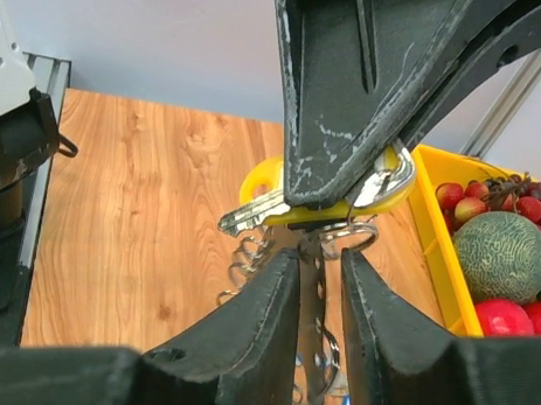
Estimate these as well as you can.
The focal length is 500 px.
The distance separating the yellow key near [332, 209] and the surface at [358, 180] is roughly 1.0 cm.
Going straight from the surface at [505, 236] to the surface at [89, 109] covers 54.2 cm.
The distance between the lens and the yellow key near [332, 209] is 12.6 cm.
